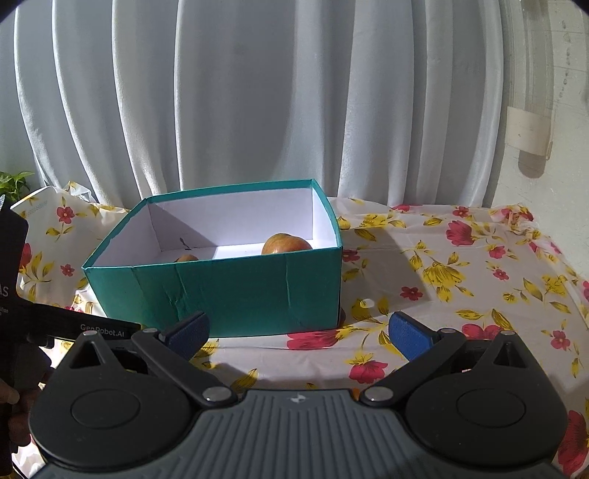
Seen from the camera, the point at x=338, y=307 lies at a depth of 28.8 centimetres.
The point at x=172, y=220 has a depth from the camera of 43.1 centimetres.
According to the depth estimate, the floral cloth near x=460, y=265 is 39.0 centimetres from the camera.
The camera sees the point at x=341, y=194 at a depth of 59.1 centimetres.
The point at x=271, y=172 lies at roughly 56.3 centimetres from the camera.
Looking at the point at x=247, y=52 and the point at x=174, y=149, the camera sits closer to the point at x=247, y=52.
